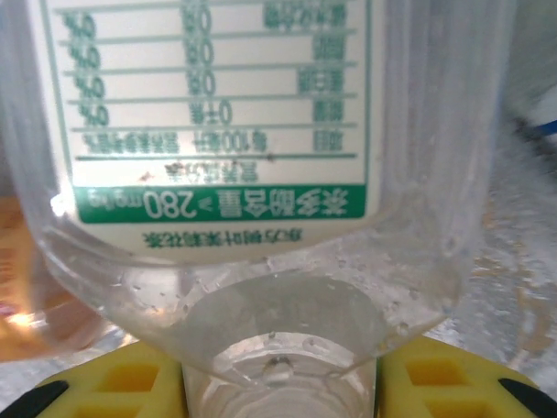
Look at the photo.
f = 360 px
[request] How far from pixel [148, 362] is pixel [66, 374]? Use cm.
[reply] 1.5
[request] Distance to pixel [27, 327] exceeds distance to pixel [462, 355] by how much? Use cm.
[reply] 3.7
[request] farther from camera: pixel [148, 362] than pixel [540, 226]?
[reply] no
[request] What's farther from the viewpoint: pixel [66, 374] or pixel [527, 49]?
[reply] pixel [527, 49]
